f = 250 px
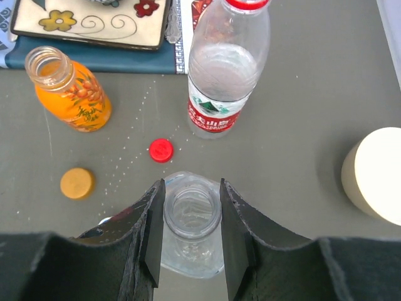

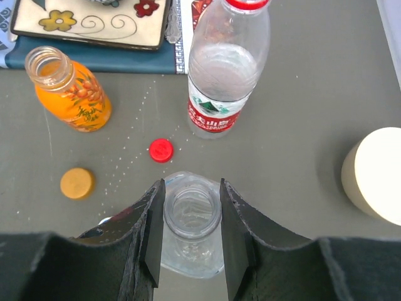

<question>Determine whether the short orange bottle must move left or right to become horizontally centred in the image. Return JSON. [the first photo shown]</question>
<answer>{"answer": "right"}</answer>
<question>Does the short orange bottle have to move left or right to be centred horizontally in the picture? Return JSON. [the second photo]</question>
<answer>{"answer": "right"}</answer>
